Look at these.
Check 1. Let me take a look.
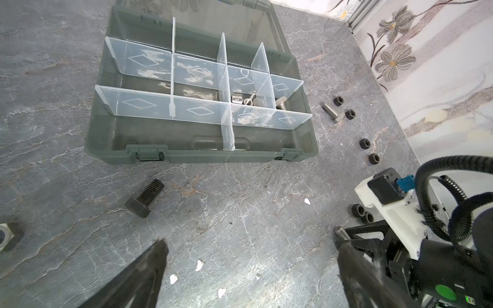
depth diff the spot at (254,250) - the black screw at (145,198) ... 0.04 m
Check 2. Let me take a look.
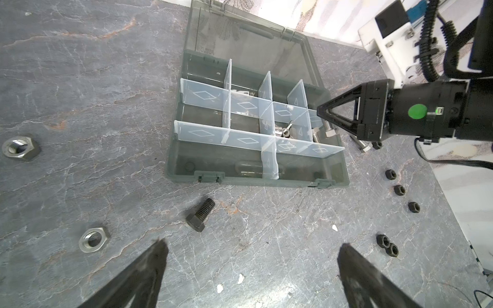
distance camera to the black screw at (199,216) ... 0.23 m
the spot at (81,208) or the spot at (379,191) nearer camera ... The spot at (81,208)
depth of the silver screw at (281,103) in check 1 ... 0.32 m
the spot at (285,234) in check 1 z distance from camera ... 0.27 m
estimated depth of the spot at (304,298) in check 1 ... 0.25 m
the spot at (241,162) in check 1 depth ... 0.28 m
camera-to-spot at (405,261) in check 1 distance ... 0.19 m
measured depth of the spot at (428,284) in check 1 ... 0.19 m
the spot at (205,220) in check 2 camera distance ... 0.25 m
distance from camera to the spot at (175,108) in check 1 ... 0.23 m
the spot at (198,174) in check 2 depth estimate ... 0.22 m
